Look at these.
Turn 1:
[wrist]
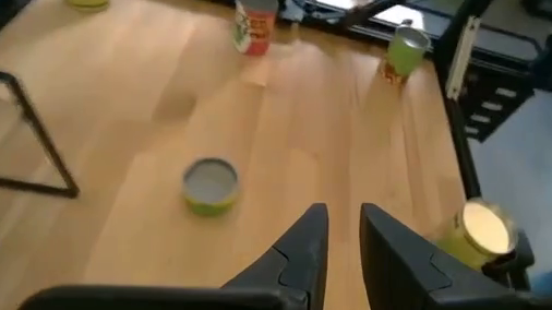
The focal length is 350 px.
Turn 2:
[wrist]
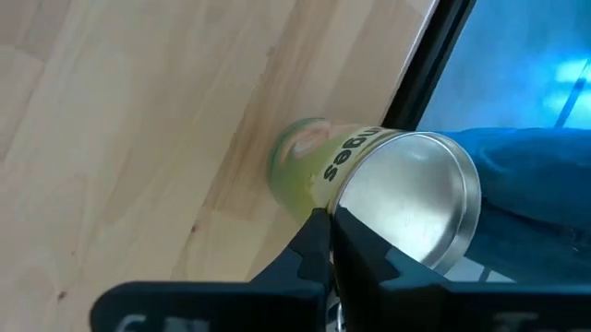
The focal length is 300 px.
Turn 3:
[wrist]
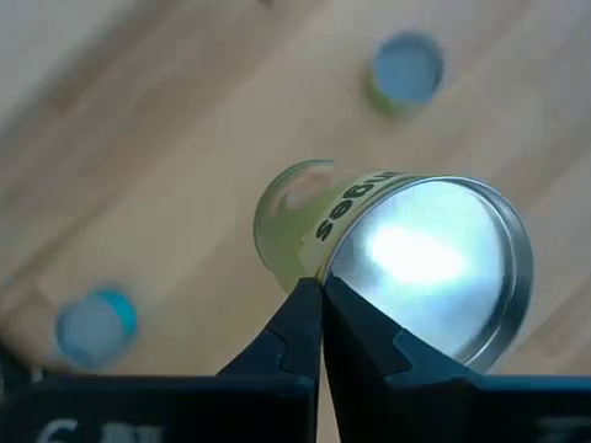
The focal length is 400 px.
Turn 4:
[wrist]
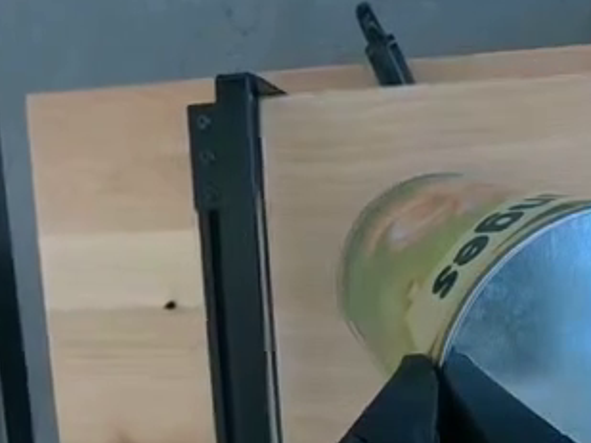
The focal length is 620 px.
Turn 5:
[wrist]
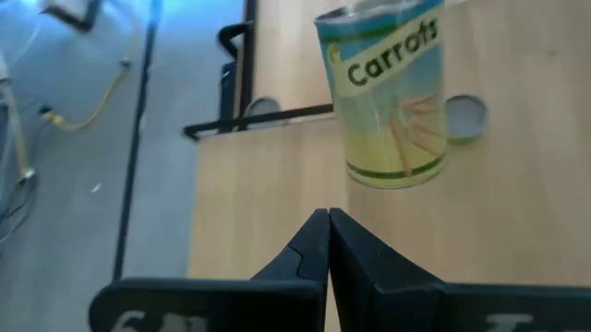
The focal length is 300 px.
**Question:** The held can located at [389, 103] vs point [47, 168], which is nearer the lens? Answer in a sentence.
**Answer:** That would be the held can located at [389, 103].

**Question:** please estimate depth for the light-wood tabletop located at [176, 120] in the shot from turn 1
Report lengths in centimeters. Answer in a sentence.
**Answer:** That's 50.6 centimetres.

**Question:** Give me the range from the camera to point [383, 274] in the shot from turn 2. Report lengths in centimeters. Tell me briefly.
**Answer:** Roughly 6.0 centimetres.

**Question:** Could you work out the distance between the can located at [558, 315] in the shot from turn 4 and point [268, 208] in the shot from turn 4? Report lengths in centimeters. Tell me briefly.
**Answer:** ~12.5 centimetres

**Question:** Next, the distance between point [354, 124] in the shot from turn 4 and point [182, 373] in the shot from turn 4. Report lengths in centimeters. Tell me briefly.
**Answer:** Just about 23.5 centimetres.

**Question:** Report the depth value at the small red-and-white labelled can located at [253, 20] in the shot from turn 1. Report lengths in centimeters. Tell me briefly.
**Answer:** Maybe 56.7 centimetres.

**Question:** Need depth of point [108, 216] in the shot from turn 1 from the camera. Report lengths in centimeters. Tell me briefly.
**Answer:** Around 41.2 centimetres.

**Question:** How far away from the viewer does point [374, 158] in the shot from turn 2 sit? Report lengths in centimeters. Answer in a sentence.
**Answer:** I'd estimate 12.3 centimetres.

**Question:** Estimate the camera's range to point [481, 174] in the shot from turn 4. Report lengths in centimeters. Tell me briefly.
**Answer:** 20.7 centimetres from the camera.

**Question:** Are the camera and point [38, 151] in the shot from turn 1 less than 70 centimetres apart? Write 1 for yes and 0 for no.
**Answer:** 1

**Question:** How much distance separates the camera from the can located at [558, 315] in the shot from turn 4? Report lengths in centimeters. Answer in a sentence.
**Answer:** I'd estimate 12.3 centimetres.

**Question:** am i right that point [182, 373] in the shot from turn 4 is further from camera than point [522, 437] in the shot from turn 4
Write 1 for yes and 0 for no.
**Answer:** 1

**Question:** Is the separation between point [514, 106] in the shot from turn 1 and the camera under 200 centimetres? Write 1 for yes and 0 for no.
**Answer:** 1

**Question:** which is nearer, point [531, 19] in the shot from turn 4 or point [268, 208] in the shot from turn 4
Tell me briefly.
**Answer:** Going with point [268, 208] in the shot from turn 4.

